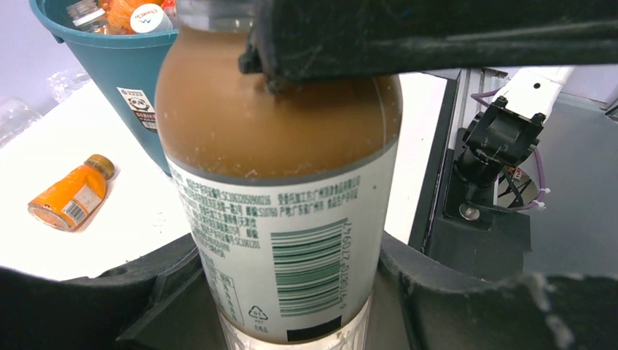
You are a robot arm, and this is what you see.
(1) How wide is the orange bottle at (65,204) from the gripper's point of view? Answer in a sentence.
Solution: To grasp the orange bottle at (65,204), the gripper must open about 0.061 m.
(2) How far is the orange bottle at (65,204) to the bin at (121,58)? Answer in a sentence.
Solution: The 3D distance between the orange bottle at (65,204) and the bin at (121,58) comes to 0.258 m.
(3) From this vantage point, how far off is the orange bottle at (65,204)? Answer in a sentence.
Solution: Seen from the camera, the orange bottle at (65,204) lies at a depth of 0.428 m.
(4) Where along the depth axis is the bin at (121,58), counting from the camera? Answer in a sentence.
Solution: The distance from the camera to the bin at (121,58) comes out to 0.288 m.
